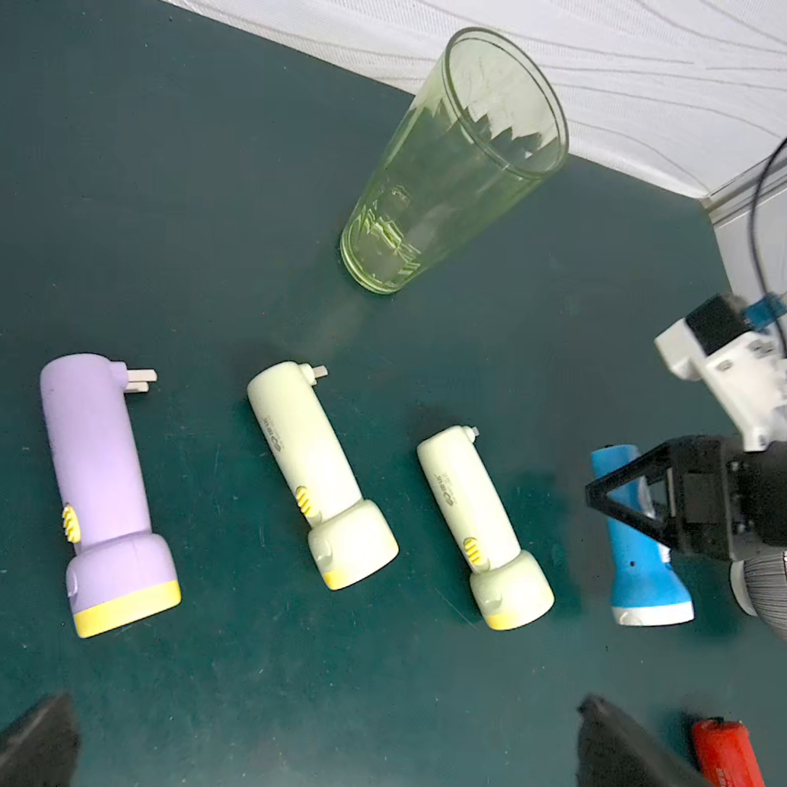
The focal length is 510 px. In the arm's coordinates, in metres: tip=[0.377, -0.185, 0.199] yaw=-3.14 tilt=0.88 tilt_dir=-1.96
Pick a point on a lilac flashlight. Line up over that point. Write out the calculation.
Lilac flashlight: at (120, 572)
Spot straight below the gripper: (170, 664)
Offset right in the picture ≈ -0.031 m
Offset up in the picture ≈ 0.038 m
Picture right, in the arm's axes = (cos(yaw), sin(yaw)) = (cos(-3.14), sin(-3.14)) = (-1.000, -0.002)
Picture up, in the arm's axes = (-sin(yaw), cos(yaw)) = (0.002, -1.000)
Move = offset right × picture right + offset up × picture up = -0.031 × (-1.000, -0.002) + 0.038 × (0.002, -1.000) = (0.031, -0.038) m
New position = tip + move = (0.377, -0.185) + (0.031, -0.038) = (0.408, -0.223) m
Distance to move = √(0.031² + (-0.038)²) = 0.049 m
Lined up before moving (within 0.02 m)? 0.049 ≥ 0.02, so no
